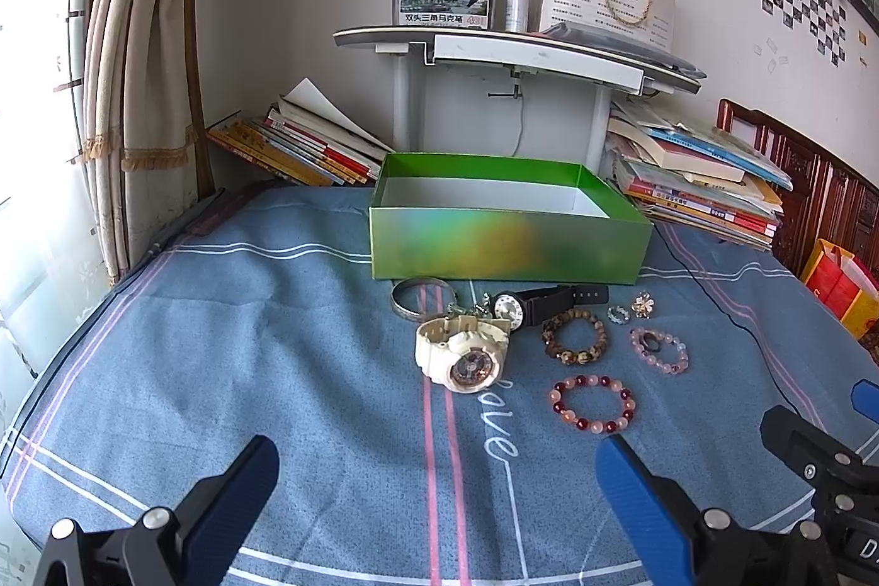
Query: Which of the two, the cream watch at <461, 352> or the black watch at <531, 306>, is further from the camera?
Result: the black watch
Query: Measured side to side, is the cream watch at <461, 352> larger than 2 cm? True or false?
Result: true
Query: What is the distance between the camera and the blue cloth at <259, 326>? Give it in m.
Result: 0.295 m
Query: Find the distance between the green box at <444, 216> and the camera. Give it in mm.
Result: 319 mm
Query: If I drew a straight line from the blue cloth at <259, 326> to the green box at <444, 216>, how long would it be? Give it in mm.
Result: 180 mm
